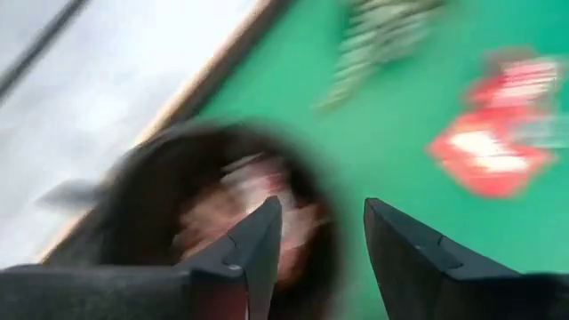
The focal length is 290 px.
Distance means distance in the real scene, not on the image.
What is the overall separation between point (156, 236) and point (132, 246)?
3.0 centimetres

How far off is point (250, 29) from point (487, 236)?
34.8cm

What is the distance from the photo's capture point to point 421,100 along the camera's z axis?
0.326 meters

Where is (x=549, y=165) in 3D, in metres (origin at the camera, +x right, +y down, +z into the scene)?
(0.284, 0.003, 0.307)

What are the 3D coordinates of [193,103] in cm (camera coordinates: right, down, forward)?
(-10.6, -6.7, 32.6)

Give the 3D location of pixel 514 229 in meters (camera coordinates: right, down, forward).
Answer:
(0.240, 0.071, 0.300)

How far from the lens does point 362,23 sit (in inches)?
11.45

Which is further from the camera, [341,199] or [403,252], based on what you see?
[341,199]

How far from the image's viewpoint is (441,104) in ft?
1.063

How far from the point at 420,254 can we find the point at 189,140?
184 millimetres

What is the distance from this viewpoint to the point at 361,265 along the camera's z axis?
1.001 ft

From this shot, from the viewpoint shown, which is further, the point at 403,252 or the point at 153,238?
the point at 153,238

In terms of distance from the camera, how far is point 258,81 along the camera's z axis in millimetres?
341

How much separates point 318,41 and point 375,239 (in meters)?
0.304

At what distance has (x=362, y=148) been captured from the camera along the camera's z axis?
0.323 meters

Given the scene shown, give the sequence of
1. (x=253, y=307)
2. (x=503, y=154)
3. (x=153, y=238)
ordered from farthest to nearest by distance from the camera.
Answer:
(x=503, y=154)
(x=153, y=238)
(x=253, y=307)

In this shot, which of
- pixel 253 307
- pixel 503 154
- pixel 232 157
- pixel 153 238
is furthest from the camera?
pixel 503 154

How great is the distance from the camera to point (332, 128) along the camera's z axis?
0.328 m

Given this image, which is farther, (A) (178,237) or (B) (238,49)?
(B) (238,49)

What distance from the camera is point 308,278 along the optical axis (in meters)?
0.270

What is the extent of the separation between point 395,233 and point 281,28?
0.329 m

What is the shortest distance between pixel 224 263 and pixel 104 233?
0.177 meters

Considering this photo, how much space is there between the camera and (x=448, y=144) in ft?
1.036
